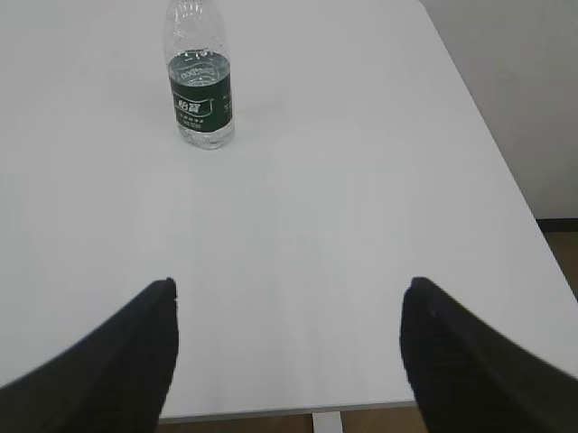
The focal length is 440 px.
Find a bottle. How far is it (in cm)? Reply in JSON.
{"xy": [200, 76], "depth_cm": 40.4}
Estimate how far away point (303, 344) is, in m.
0.34
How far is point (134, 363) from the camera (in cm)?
8.9
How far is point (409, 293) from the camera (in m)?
0.11
